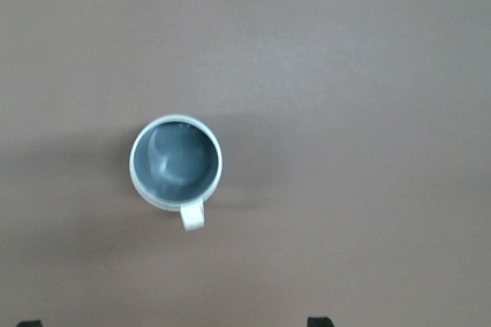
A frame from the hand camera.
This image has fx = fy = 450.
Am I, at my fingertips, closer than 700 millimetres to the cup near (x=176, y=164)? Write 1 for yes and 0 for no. 1
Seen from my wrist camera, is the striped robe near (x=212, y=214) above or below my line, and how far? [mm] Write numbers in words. can't see any striped robe
